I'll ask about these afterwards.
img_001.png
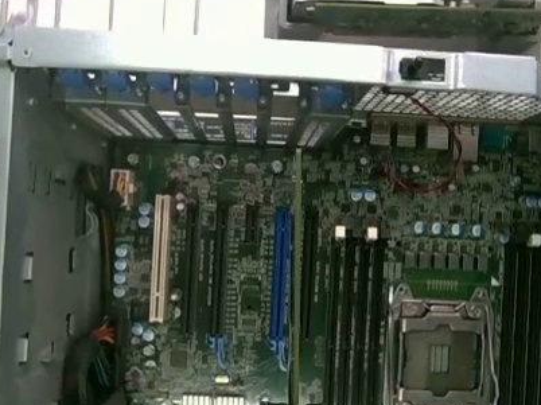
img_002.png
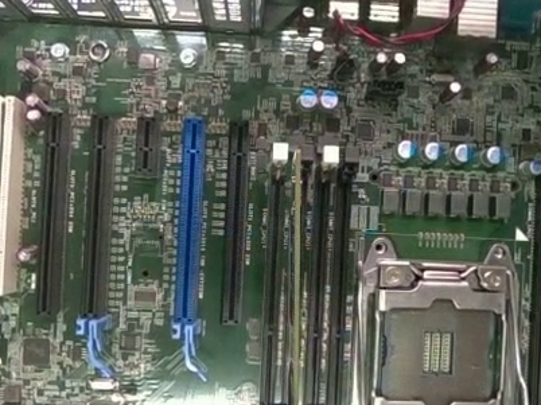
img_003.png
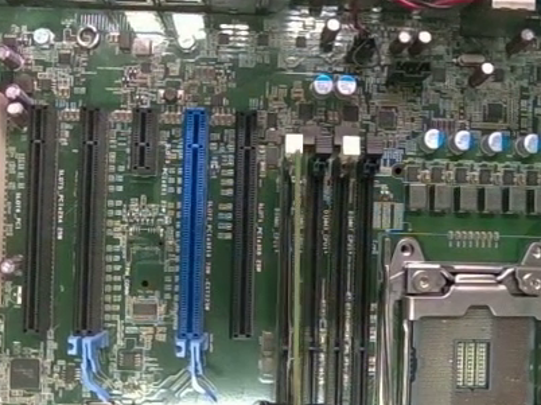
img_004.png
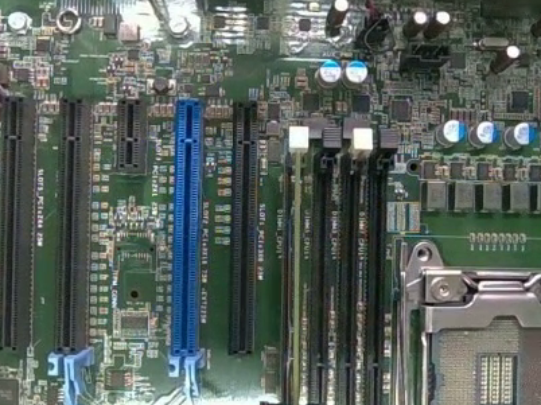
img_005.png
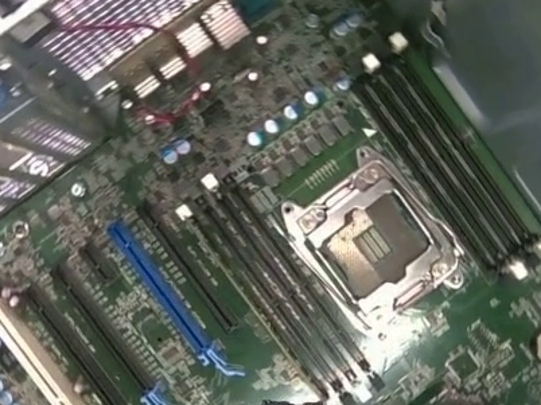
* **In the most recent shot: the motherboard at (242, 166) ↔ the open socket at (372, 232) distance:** 8.8 centimetres.
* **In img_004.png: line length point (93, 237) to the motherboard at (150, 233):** 2.1 centimetres.
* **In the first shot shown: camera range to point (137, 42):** 22.3 centimetres.
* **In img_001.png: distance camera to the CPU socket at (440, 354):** 36.8 centimetres.
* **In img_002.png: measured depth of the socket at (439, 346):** 24.0 centimetres.
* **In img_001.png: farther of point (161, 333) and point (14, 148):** Point (161, 333).
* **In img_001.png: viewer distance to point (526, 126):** 35.2 centimetres.
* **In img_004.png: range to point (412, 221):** 20.2 centimetres.
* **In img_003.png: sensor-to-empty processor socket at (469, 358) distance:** 21.9 centimetres.
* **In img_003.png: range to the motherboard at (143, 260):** 21.9 centimetres.
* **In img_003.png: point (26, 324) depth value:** 21.0 centimetres.
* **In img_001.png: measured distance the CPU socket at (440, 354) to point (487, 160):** 14.2 centimetres.
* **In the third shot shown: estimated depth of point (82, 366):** 20.2 centimetres.
